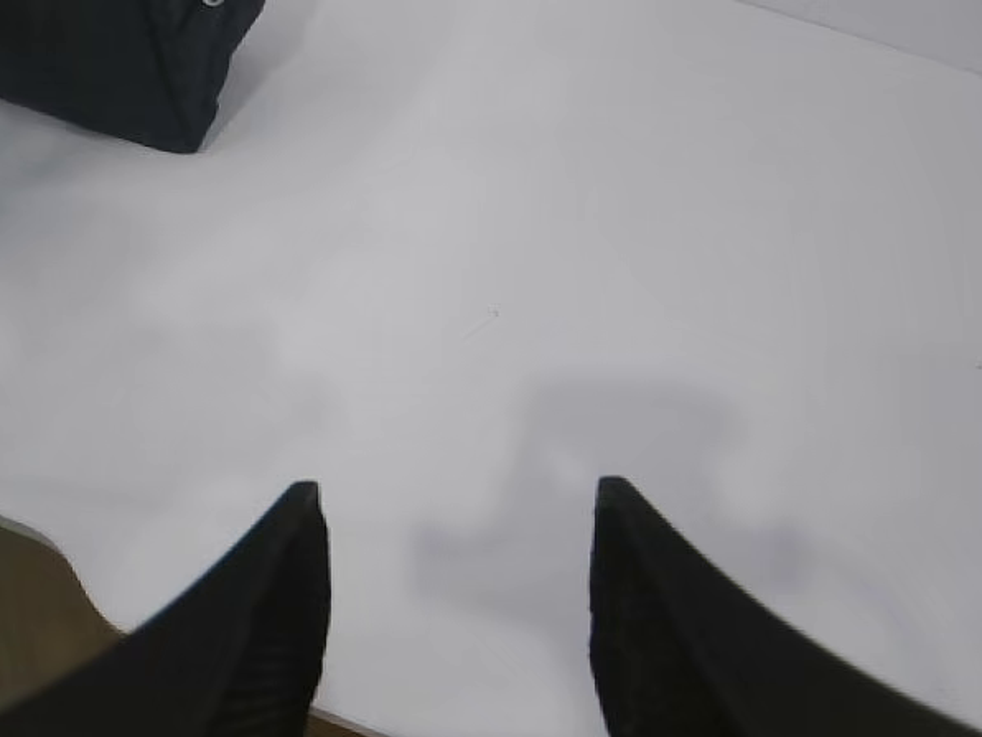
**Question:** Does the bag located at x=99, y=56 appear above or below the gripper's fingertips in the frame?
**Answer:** The bag located at x=99, y=56 appears above the gripper's fingertips in the frame.

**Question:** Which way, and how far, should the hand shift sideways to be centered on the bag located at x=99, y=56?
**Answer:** My estimate is 0.176 m to the left.

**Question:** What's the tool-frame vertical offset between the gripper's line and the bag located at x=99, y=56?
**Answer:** Offset is 0.045 m up.

